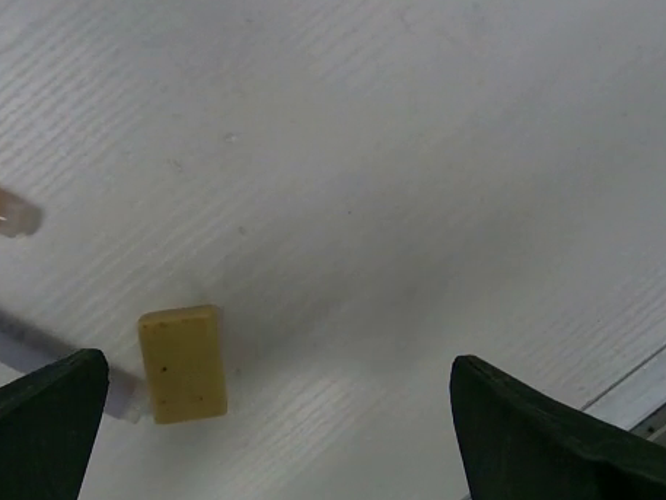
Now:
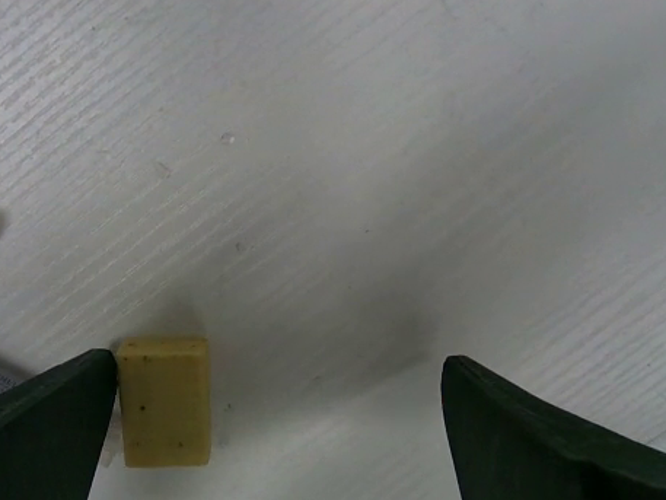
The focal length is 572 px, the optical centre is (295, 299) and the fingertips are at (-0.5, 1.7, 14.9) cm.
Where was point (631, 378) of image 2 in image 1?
[585, 332]
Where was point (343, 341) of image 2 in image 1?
[336, 308]
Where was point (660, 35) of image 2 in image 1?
[581, 43]
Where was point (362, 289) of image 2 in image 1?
[350, 263]
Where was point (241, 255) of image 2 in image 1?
[244, 237]
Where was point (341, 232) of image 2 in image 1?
[330, 215]
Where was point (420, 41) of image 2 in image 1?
[386, 52]
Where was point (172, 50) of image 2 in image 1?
[181, 66]
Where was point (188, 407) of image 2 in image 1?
[205, 364]
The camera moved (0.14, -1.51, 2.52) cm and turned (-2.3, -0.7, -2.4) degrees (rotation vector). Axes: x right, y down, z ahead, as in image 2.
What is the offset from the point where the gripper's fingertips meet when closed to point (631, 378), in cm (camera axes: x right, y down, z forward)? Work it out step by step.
Match in image 1: (585, 332)
Lens distortion: small
Corrected for the turn = (585, 332) rotated by (2.3, 0.7, 2.4) degrees = (592, 321)
Shift in y = 321 − 378 = -57 px
Pixels from centre = 321 − 299 = 22 px
Depth = (focal length × move down − pixels from centre × move ahead) ÷ shift = (572 × (-1.51) − 22 × 2.52) ÷ (-57) = (-863.72 − 55.44) ÷ (-57) = -919.16 ÷ (-57) = 16.1 cm
Right of the camera ≈ 9.6 cm
Down from the camera ≈ 2.3 cm
Offset = (right, down, depth) − fingertips = (9.6, 2.3, 16.1) − (-0.5, 1.7, 14.9) = (10.1, 0.6, 1.2) cm
Would the fingertips close on that exact spot? no
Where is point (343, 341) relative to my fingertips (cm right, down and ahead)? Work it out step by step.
Match in image 1: (336, 308)
Lens distortion: small
Corrected for the turn = (336, 308) rotated by (2.3, 0.7, 2.4) degrees = (343, 287)
Shift in y = 287 − 341 = -54 px
Pixels from centre = 287 − 299 = -12 px
Depth = (focal length × move down − pixels from centre × move ahead) ÷ shift = (572 × (-1.51) − (-12) × 2.52) ÷ (-54) = (-863.72 − (-30.24)) ÷ (-54) = -833.48 ÷ (-54) = 15.4 cm
Right of the camera = (x − centre x) × depth ÷ focal length = (343 − 295) × 15.4 ÷ 572 = 1.3 cm
Down from the camera = (y − centre y) × depth ÷ focal length = (341 − 299) × 15.4 ÷ 572 = 1.1 cm
Offset = (right, down, depth) − fingertips = (1.3, 1.1, 15.4) − (-0.5, 1.7, 14.9) = (1.8, -0.6, 0.5) cm
Would the fingertips close on that exact spot? maybe
